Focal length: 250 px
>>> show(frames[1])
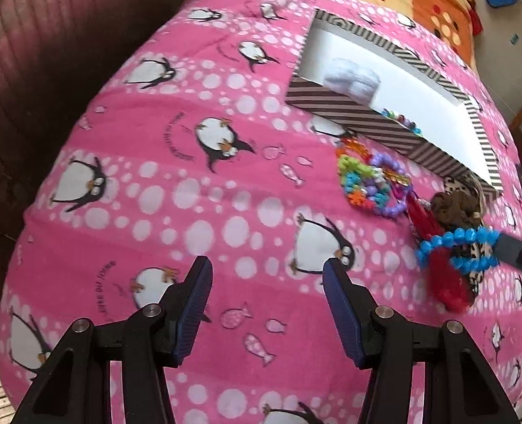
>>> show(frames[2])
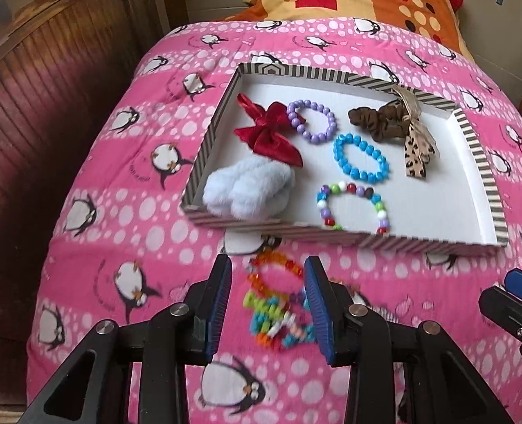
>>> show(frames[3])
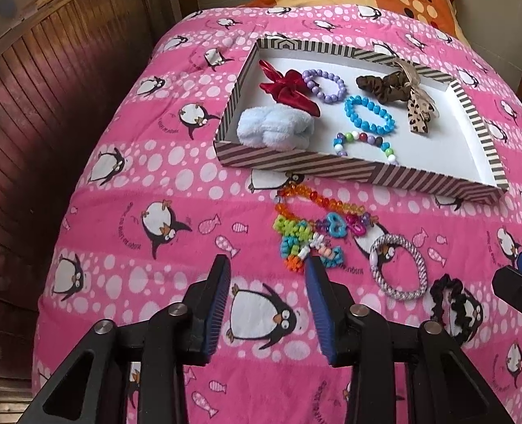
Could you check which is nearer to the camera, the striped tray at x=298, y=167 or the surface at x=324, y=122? The striped tray at x=298, y=167.
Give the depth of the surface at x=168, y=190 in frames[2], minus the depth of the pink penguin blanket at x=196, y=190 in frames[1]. 6.8 centimeters.
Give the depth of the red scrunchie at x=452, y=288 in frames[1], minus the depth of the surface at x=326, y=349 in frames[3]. 10.1 centimeters.
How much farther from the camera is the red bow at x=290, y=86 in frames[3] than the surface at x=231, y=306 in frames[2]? 6.8 centimeters.
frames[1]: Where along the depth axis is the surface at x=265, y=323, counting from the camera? 15.3 centimeters.
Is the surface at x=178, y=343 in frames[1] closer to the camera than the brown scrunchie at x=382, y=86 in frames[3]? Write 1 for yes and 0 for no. 1
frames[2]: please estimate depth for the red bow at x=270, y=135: 23.5 centimeters.
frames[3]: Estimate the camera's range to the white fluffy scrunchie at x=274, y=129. 18.8 centimeters.
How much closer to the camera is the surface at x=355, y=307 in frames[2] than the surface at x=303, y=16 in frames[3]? 31.4 centimeters.
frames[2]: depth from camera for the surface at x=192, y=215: 20.8 centimeters.
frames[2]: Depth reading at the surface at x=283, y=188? 21.4 centimeters.
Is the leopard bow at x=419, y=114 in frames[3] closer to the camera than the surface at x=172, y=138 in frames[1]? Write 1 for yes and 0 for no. 0
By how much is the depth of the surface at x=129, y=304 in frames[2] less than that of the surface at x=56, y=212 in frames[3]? 13.7 centimeters.
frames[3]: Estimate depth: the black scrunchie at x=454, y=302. 16.5 centimeters.
